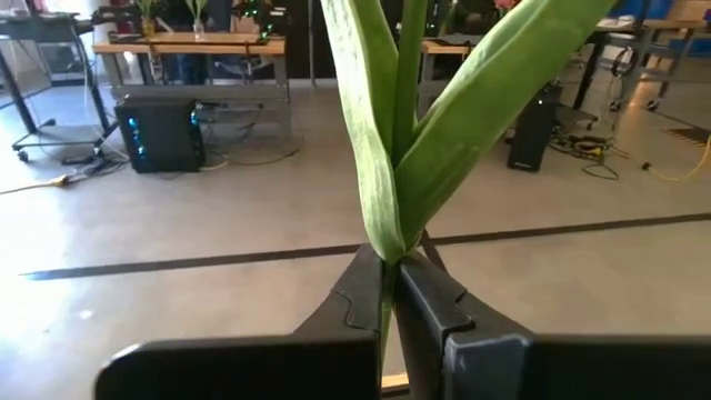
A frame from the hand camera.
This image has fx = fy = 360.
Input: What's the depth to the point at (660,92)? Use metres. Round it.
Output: Roughly 4.7 metres
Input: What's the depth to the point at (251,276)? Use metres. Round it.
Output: Roughly 1.8 metres
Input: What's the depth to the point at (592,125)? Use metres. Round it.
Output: Roughly 3.7 metres
